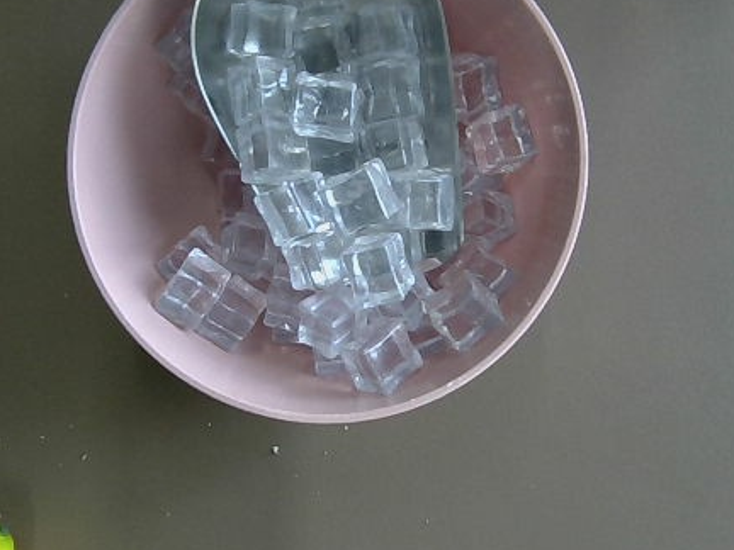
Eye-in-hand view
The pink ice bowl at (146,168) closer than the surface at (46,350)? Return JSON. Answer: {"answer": true}
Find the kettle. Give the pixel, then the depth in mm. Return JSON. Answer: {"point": null, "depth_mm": null}
